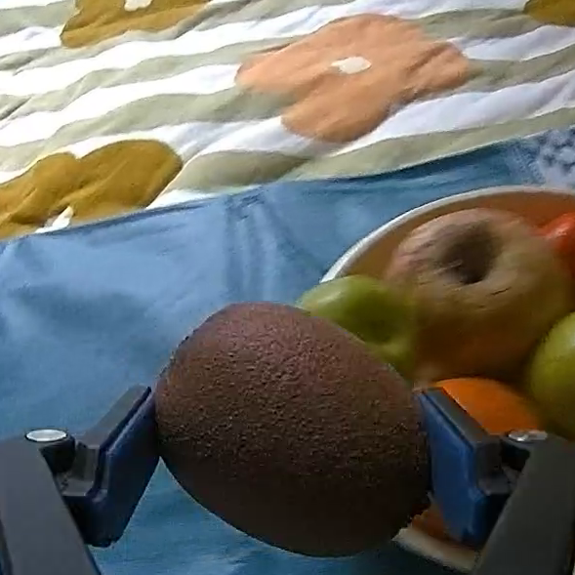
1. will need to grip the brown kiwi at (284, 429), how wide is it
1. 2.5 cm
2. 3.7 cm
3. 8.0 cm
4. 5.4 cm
4
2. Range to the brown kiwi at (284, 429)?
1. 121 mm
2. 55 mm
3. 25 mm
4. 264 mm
1
